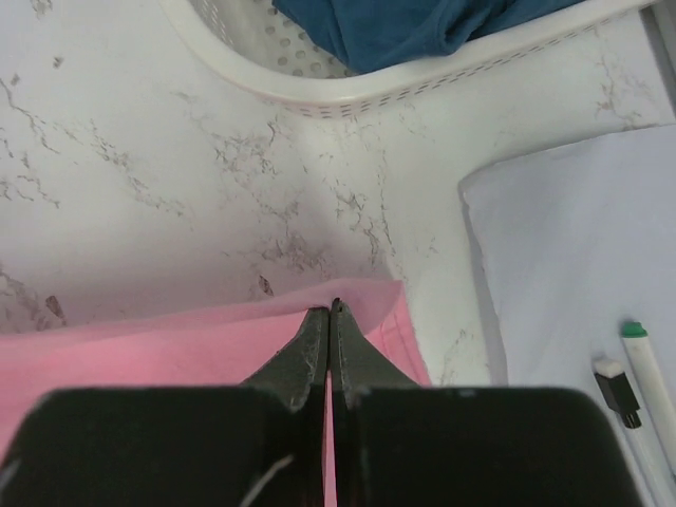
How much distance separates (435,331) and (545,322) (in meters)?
0.062

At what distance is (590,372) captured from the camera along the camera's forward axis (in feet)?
0.808

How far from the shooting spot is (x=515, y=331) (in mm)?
229

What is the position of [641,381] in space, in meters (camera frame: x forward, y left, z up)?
(0.238, -0.178, -0.074)

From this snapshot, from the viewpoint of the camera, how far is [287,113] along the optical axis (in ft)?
0.837

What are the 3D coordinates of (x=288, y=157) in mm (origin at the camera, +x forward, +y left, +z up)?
(253, 29, 59)

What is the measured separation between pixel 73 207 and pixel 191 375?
12.7cm

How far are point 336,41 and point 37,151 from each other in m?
0.194

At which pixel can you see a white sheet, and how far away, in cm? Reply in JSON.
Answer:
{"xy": [569, 244], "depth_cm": 23.7}

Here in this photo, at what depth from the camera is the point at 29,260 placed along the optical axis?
0.813 feet

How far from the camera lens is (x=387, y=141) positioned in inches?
10.02

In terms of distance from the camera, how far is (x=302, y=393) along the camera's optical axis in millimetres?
71

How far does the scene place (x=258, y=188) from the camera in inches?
9.92

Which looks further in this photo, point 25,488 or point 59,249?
point 59,249

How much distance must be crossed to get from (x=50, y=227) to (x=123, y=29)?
132 mm

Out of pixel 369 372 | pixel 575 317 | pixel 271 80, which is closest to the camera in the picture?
pixel 369 372

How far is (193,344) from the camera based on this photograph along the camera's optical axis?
228 mm

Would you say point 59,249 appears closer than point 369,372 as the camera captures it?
No
